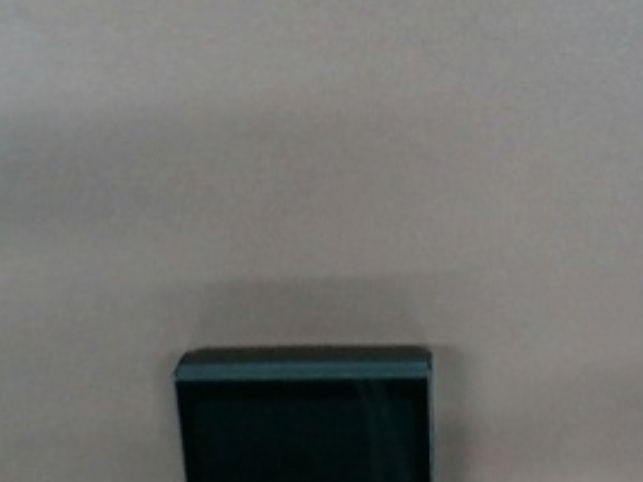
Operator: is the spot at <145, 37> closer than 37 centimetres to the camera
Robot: yes
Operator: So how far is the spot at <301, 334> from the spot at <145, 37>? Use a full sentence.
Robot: distance from the spot at <301, 334> to the spot at <145, 37> is roughly 8.9 centimetres
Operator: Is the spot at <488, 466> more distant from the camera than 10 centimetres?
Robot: yes
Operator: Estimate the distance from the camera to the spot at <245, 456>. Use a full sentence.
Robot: Measured from the camera, the spot at <245, 456> is 25.2 centimetres away.
